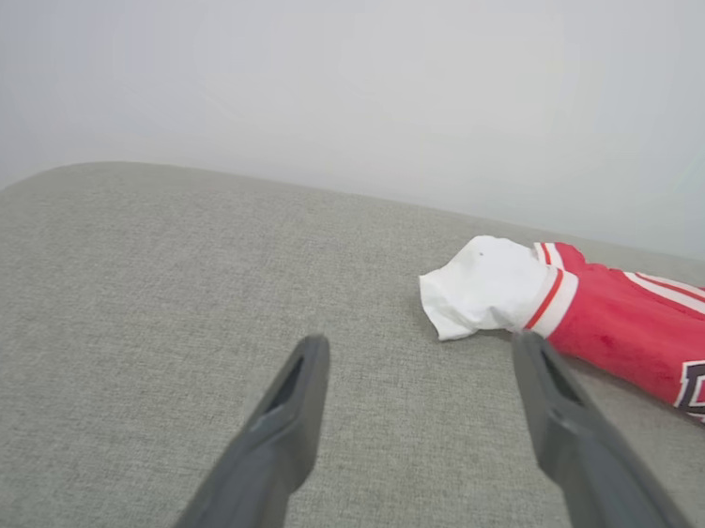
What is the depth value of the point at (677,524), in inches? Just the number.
2.1

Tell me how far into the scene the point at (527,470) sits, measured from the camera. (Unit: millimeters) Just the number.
206

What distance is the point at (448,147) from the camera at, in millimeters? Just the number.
572

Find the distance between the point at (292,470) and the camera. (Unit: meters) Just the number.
0.082

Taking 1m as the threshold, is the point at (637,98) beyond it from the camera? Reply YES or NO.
NO

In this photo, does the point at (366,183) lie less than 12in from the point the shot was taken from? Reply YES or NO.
NO

